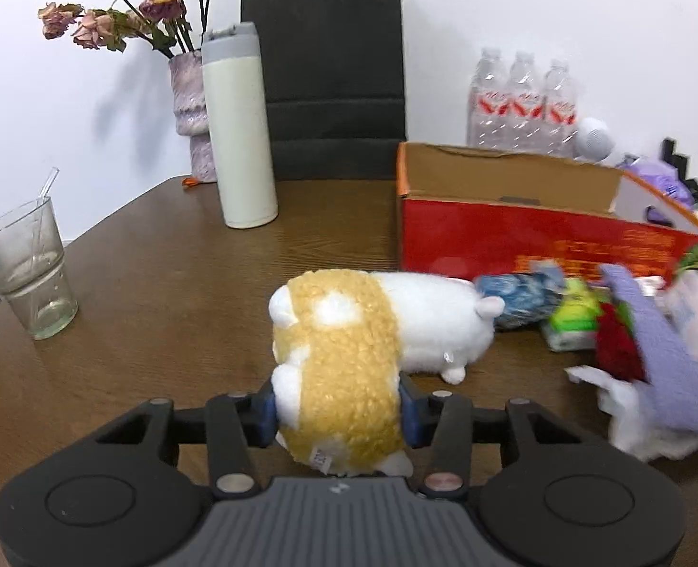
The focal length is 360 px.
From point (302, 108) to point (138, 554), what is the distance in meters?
0.563

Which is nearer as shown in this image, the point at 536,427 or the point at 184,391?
the point at 536,427

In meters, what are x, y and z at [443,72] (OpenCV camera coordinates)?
(0.162, -0.358, 0.512)

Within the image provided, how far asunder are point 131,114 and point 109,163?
6.99 inches

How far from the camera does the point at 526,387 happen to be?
0.206 meters

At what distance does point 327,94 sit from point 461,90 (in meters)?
0.231

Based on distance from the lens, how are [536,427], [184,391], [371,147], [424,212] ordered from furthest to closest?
1. [371,147]
2. [424,212]
3. [184,391]
4. [536,427]

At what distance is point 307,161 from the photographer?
0.542 meters

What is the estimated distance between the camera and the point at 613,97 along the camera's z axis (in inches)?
17.14

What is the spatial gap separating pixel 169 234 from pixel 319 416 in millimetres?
412

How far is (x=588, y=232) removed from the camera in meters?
0.221

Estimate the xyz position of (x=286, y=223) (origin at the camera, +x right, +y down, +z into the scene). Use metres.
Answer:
(-0.078, -0.076, 0.440)

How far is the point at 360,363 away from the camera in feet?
0.416

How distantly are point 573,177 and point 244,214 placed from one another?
42.6 cm

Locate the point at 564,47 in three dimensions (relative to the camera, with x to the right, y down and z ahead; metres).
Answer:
(0.368, -0.402, 0.423)

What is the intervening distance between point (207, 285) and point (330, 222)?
0.176 m

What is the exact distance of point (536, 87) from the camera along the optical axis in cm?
46.2

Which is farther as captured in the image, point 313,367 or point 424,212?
point 424,212

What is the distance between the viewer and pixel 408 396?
0.116 metres

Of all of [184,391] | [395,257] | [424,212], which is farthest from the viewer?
[395,257]

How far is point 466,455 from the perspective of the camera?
69 millimetres

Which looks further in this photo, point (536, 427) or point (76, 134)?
point (76, 134)

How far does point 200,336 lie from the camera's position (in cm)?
26.2
